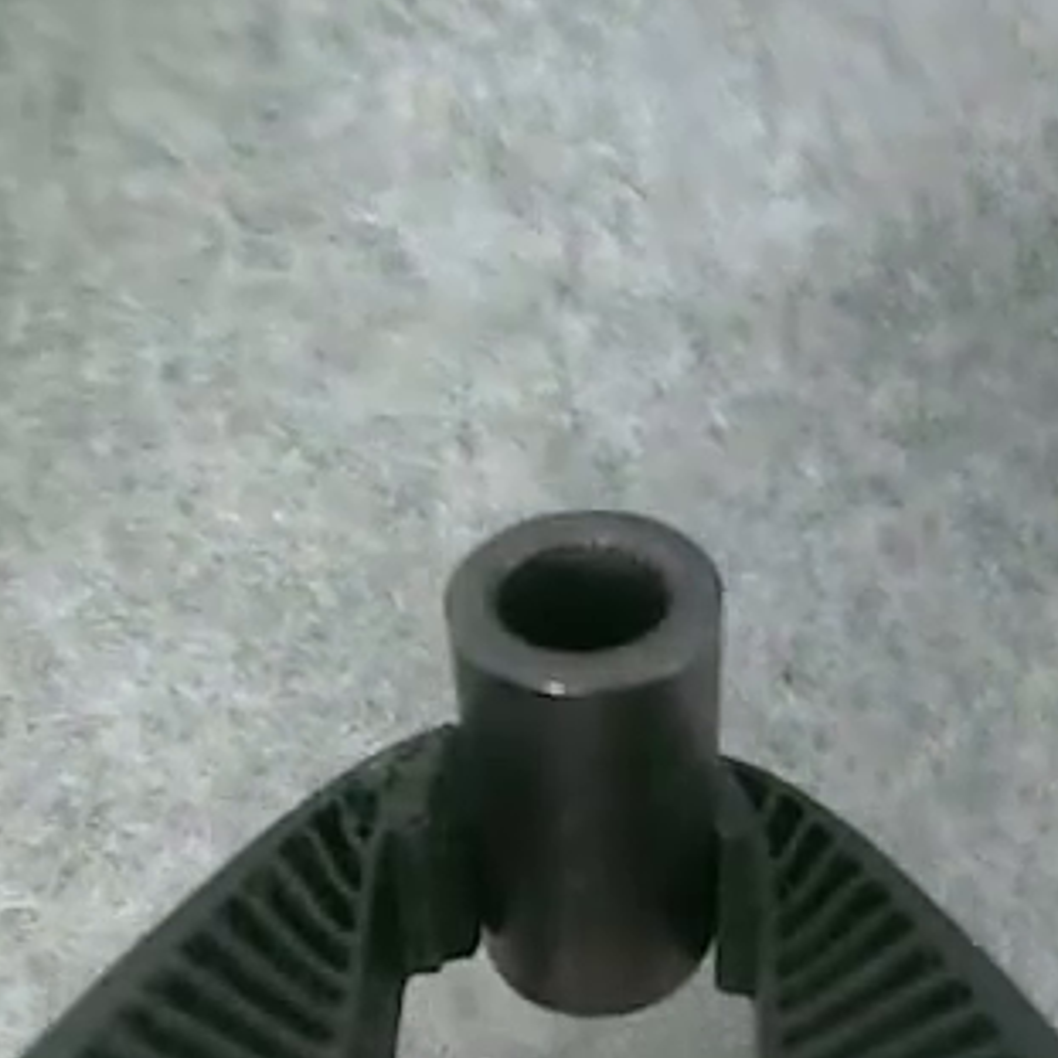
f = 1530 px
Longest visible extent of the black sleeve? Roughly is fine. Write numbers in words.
four centimetres
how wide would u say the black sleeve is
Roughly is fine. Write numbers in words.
two centimetres
